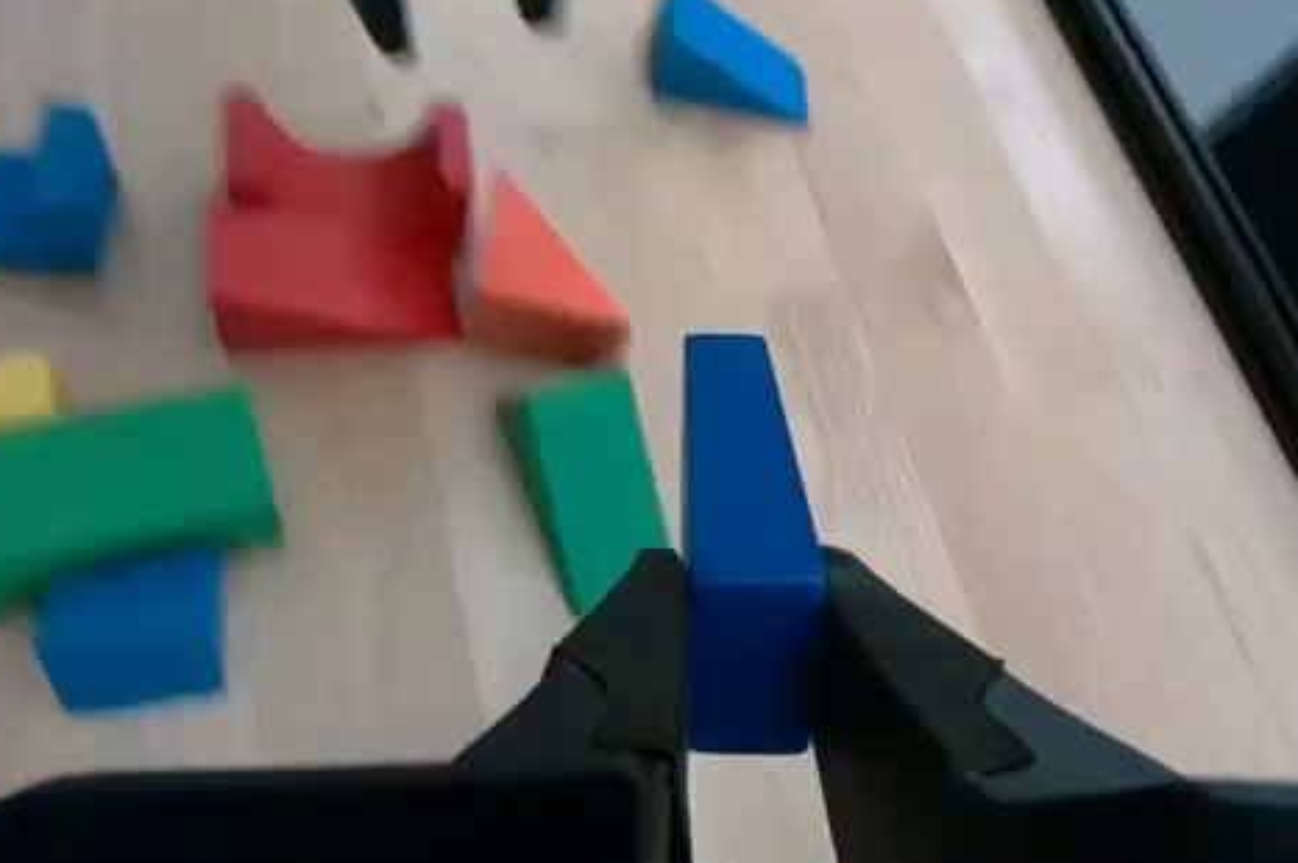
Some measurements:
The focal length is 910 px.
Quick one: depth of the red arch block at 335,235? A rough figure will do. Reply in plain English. 23 cm from the camera.
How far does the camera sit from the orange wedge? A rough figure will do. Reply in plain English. The camera is 23 cm from the orange wedge.
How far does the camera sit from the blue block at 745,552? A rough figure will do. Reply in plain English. Close to 9 cm.
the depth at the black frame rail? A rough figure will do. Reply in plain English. It's about 34 cm away.
